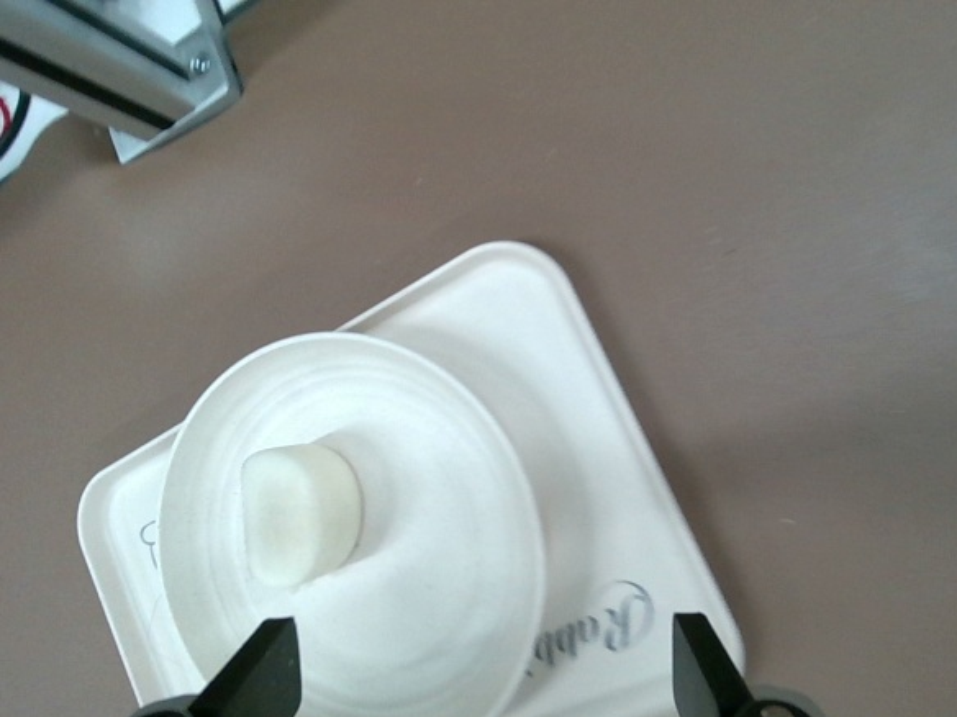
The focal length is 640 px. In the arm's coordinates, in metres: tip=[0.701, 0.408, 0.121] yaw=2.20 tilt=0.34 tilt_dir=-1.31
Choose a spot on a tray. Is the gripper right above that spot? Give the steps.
Tray: at (615, 477)
Spot straight below the gripper: (583, 535)
Offset right in the image ≈ 0.015 m
Offset up in the image ≈ 0.025 m
Image right, in the arm's axes = (cos(yaw), sin(yaw)) = (cos(2.20), sin(2.20)) = (-0.589, 0.808)
Image up, in the arm's axes = (-sin(yaw), cos(yaw)) = (-0.808, -0.589)
Move = offset right × image right + offset up × image up = 0.015 × (-0.589, 0.808) + 0.025 × (-0.808, -0.589) = (-0.029, -0.003) m
New position = tip + move = (0.701, 0.408) + (-0.029, -0.003) = (0.672, 0.405) m
Length of the move = √((-0.029)² + (-0.003)²) = 0.029 m
Lined up (within 0.02 m)? 0.029 ≥ 0.02, so no
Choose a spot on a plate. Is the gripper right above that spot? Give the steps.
Plate: at (426, 493)
Spot straight below the gripper: (583, 535)
Offset right in the image ≈ -0.072 m
Offset up in the image ≈ 0.017 m
Image right, in the arm's axes = (cos(yaw), sin(yaw)) = (cos(2.20), sin(2.20)) = (-0.589, 0.808)
Image up, in the arm's axes = (-sin(yaw), cos(yaw)) = (-0.808, -0.589)
Move = offset right × image right + offset up × image up = -0.072 × (-0.589, 0.808) + 0.017 × (-0.808, -0.589) = (0.029, -0.068) m
New position = tip + move = (0.701, 0.408) + (0.029, -0.068) = (0.730, 0.340) m
Length of the move = √(0.029² + (-0.068)²) = 0.074 m
Lined up (within 0.02 m)? 0.074 ≥ 0.02, so no
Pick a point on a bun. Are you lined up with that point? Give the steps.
Bun: at (300, 509)
Spot straight below the gripper: (583, 535)
Offset right in the image ≈ -0.108 m
Offset up in the image ≈ 0.014 m
Image right, in the arm's axes = (cos(yaw), sin(yaw)) = (cos(2.20), sin(2.20)) = (-0.589, 0.808)
Image up, in the arm's axes = (-sin(yaw), cos(yaw)) = (-0.808, -0.589)
Move = offset right × image right + offset up × image up = -0.108 × (-0.589, 0.808) + 0.014 × (-0.808, -0.589) = (0.052, -0.096) m
New position = tip + move = (0.701, 0.408) + (0.052, -0.096) = (0.753, 0.312) m
Length of the move = √(0.052² + (-0.096)²) = 0.109 m
Lined up (within 0.02 m)? 0.109 ≥ 0.02, so no
